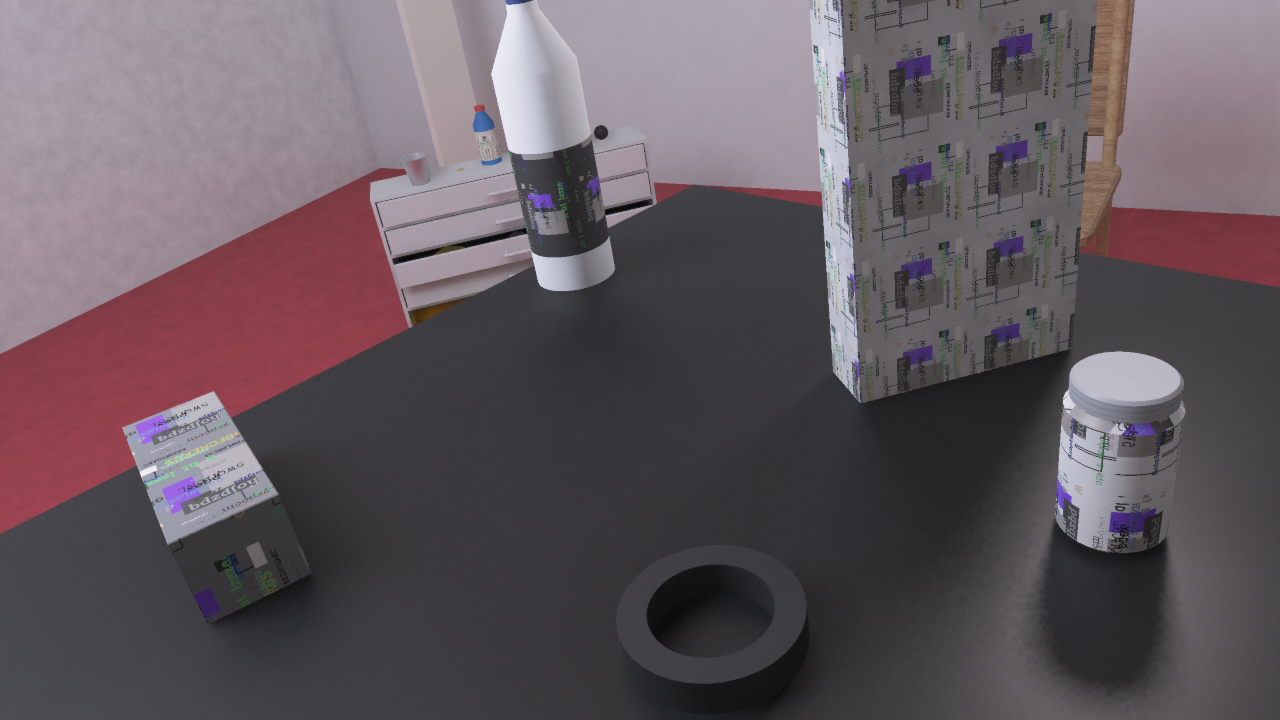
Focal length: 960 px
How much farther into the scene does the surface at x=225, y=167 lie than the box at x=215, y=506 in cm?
about 329.6cm

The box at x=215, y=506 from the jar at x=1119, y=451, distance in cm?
about 57.2cm

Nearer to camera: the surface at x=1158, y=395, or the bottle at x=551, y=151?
the surface at x=1158, y=395

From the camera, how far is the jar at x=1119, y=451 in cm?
about 54.6cm

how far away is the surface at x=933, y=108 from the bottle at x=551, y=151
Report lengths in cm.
about 42.4cm

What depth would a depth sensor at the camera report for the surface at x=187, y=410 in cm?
about 78.3cm

